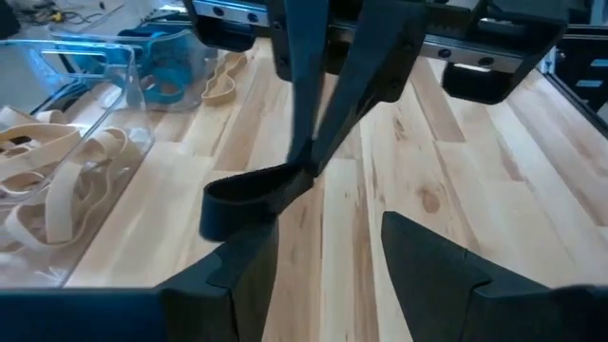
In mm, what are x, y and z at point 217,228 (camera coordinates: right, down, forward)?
(-28, 18, 99)

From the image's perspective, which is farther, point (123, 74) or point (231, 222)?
point (123, 74)

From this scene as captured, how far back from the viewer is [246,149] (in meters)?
0.37

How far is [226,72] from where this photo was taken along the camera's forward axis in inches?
19.07

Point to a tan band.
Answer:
[221, 78]

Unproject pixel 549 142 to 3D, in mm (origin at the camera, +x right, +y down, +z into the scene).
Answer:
(307, -39, 384)

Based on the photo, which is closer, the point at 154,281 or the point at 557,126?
the point at 154,281

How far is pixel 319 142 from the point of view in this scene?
0.12 meters

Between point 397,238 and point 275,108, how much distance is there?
1.195ft

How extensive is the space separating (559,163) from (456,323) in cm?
39.5

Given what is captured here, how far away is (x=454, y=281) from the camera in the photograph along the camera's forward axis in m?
0.06

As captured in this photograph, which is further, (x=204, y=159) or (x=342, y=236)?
(x=204, y=159)

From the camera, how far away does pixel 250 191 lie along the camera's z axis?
10.8cm

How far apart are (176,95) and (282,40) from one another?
33.2 cm

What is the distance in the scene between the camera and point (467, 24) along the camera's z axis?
14.1 cm

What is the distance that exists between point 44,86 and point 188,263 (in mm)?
328

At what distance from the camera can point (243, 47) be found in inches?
7.49

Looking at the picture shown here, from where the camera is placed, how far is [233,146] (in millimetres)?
374
